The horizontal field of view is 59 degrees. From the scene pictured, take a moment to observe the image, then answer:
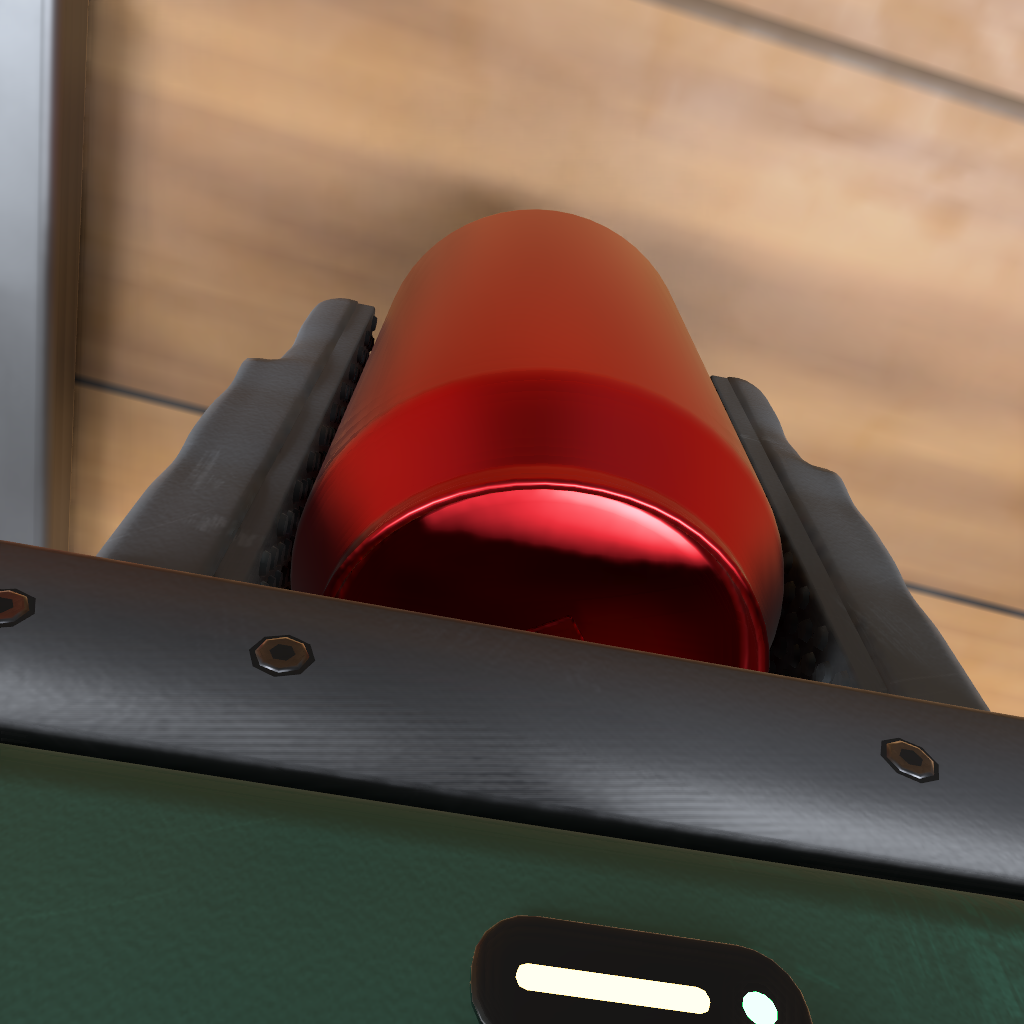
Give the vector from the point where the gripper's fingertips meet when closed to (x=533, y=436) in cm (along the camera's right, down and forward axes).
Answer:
(-0.2, 1.5, -8.4)

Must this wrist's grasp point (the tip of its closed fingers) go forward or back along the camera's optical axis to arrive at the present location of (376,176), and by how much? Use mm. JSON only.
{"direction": "forward", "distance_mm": 39}

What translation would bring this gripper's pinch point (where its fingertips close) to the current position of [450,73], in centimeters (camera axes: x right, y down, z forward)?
(-1.9, -7.9, 2.8)

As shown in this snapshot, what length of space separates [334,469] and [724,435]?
0.158 ft

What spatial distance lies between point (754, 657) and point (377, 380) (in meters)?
0.062

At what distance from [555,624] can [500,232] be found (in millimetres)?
91

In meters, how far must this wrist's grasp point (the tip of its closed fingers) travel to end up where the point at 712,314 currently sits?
0.079

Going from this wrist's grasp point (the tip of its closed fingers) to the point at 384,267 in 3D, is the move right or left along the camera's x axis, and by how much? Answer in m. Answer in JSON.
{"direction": "left", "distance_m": 0.037}

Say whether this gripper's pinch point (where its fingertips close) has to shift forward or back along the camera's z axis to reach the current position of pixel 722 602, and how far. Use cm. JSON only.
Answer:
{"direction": "back", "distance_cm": 7.9}

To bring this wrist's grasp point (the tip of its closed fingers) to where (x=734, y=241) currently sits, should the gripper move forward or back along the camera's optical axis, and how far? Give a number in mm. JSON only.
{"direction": "forward", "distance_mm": 46}

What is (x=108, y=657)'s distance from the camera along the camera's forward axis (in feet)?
0.213

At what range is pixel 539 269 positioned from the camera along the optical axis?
14.4cm

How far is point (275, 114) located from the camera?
217 millimetres

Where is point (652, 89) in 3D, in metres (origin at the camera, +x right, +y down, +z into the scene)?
(0.033, -0.099, 0.213)

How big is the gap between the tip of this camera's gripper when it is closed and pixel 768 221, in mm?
89

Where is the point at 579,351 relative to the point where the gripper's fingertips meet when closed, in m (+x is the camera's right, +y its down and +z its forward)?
(0.004, 0.004, -0.071)

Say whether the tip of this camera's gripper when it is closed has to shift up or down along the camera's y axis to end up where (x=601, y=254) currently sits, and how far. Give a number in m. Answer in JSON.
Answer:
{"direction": "up", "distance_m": 0.022}

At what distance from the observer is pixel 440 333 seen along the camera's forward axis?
0.414ft

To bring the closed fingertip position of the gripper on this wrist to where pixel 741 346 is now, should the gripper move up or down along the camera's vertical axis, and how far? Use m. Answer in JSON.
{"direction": "up", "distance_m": 0.021}

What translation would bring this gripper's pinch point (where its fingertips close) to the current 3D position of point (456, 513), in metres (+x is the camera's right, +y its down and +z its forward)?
(-0.010, 0.024, -0.084)
